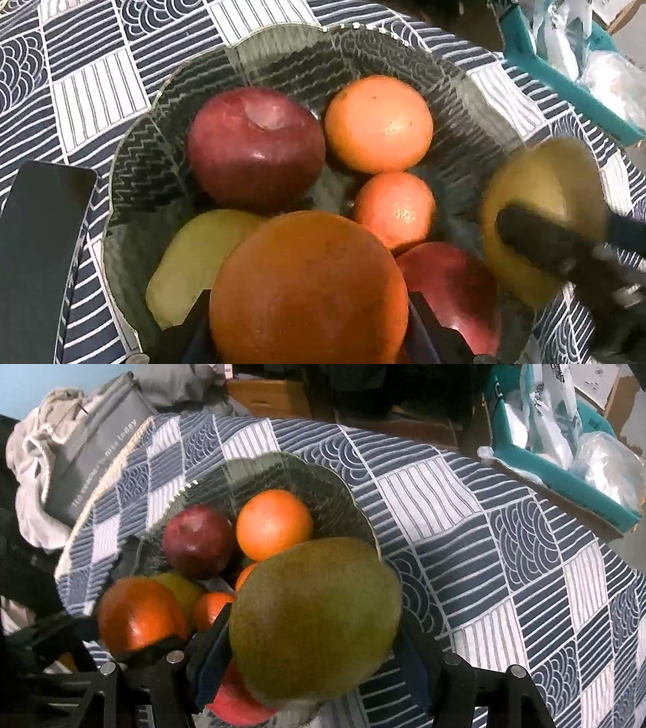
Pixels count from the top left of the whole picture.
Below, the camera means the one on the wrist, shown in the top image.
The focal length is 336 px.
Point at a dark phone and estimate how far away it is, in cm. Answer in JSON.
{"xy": [32, 277], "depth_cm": 15.0}
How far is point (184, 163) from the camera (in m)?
0.194
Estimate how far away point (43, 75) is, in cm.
19.7
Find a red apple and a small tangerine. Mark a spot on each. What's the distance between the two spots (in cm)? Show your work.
Red apple: at (256, 149), depth: about 15.2 cm
Small tangerine: at (395, 208), depth: about 17.0 cm
Gap in the image plane: about 7.4 cm
Depth gap = 17.0 - 15.2 = 1.8 cm
Total distance = sqrt(gap in the image plane^2 + depth gap^2) = sqrt(7.4^2 + 1.8^2) = 7.6 cm
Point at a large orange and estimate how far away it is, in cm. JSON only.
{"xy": [308, 309], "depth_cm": 8.2}
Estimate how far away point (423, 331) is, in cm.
8.9
